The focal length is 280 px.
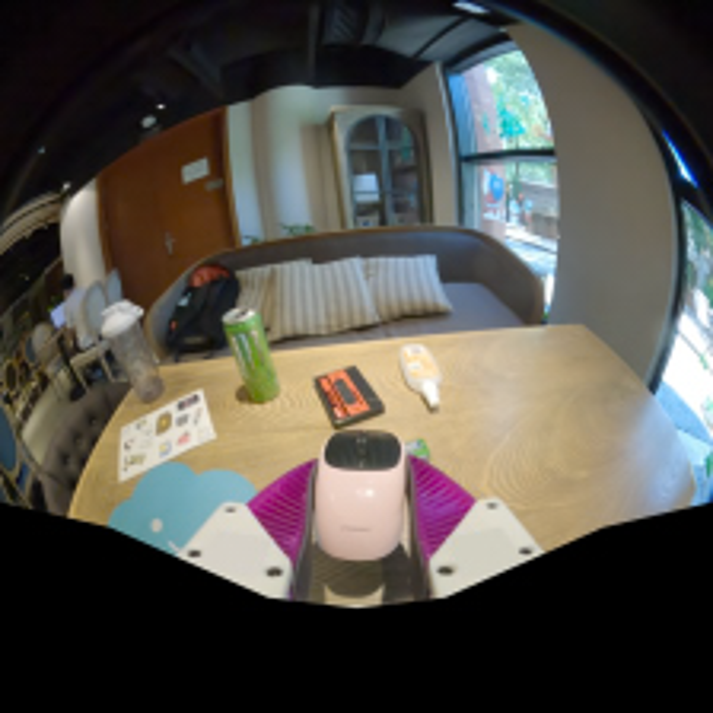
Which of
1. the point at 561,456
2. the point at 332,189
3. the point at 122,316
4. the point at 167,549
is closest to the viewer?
the point at 167,549

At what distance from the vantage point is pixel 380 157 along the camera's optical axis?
2000 mm

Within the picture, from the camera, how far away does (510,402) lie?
0.383m

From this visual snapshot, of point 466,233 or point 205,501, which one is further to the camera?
point 466,233

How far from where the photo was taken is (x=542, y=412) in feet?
1.159

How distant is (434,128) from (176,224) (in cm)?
283.6

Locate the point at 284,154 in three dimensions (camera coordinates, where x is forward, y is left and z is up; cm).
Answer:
(214.2, 71.1, 198.8)

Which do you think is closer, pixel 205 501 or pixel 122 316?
pixel 205 501

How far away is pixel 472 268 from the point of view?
4.389ft

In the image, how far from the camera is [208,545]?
6.4 cm

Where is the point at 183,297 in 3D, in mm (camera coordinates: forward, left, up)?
(1291, 956, 320)

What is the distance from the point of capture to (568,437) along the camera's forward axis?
30.0 cm

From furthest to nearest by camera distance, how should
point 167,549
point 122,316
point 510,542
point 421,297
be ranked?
point 421,297, point 122,316, point 167,549, point 510,542

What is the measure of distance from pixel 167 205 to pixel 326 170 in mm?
1865

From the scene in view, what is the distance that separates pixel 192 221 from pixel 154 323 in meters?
2.071

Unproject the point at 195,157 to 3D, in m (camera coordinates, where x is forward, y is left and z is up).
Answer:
(2.045, 1.781, 2.190)

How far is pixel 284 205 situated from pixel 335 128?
93.7 centimetres

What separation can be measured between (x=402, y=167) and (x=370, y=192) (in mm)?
454

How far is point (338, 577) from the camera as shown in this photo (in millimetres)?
206

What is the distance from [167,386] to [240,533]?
57.9 centimetres

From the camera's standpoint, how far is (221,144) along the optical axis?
2047 millimetres

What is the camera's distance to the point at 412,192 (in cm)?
230.8

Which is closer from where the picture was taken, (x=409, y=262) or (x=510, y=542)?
(x=510, y=542)
